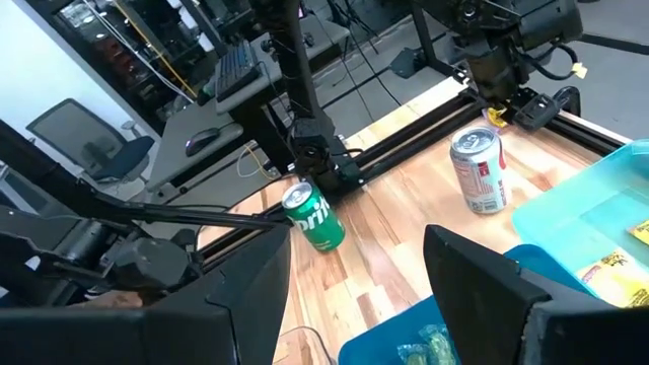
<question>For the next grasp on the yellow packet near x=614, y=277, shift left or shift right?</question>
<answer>Right</answer>
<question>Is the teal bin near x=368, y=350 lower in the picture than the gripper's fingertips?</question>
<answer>Yes</answer>
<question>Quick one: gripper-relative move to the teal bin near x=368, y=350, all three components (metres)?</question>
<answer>Right 0.034 m, down 0.265 m and forward 0.196 m</answer>
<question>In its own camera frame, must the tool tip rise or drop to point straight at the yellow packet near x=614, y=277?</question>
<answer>Down</answer>
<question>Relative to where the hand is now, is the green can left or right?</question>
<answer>Left</answer>
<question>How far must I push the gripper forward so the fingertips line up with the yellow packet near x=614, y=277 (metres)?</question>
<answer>0.191 m</answer>
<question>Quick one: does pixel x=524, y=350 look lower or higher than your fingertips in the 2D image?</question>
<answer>Lower</answer>
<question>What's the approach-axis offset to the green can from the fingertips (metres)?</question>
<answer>0.369 m</answer>
